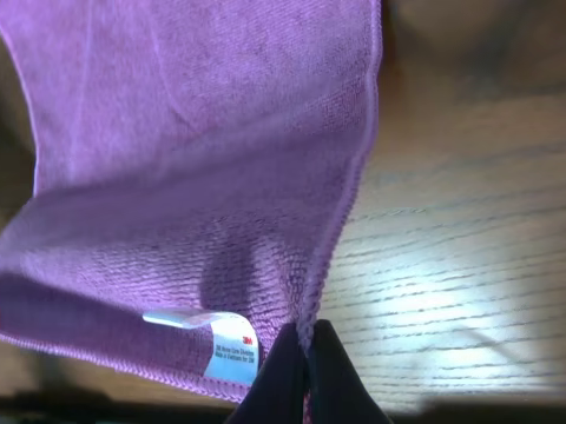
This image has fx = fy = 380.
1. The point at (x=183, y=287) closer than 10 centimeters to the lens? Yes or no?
No.
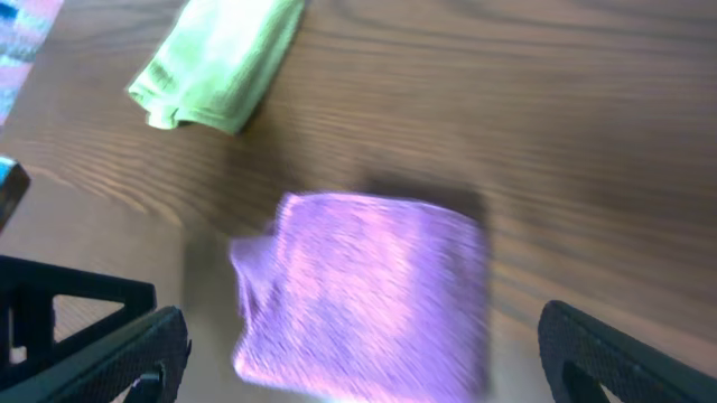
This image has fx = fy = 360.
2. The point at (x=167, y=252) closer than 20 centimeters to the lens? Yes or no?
No.
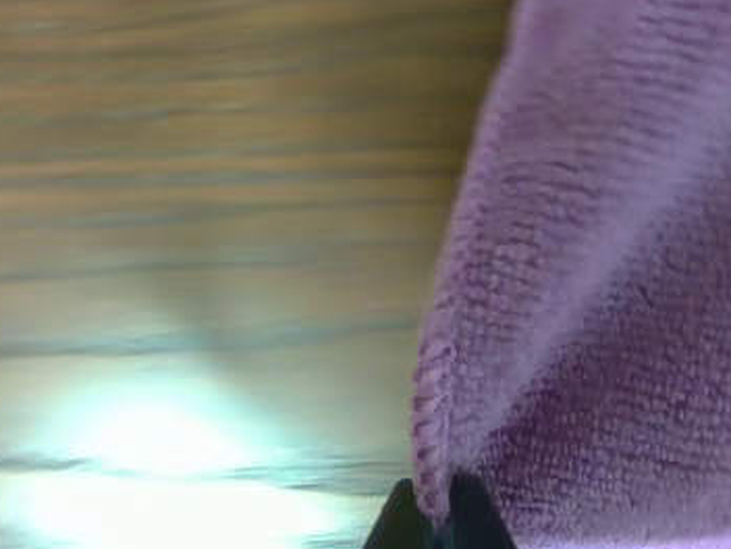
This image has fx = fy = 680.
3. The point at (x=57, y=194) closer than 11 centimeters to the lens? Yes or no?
No.
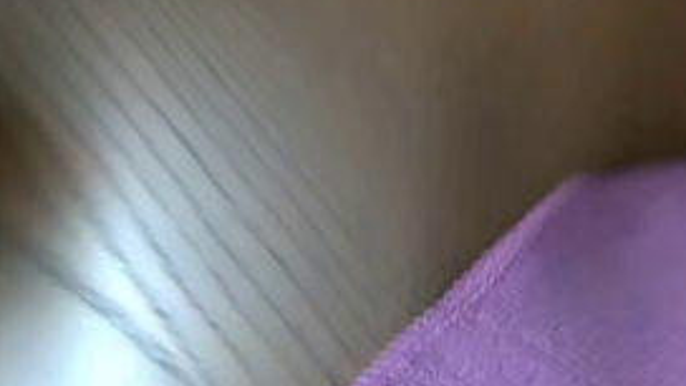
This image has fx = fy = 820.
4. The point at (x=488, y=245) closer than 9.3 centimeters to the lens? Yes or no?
No.
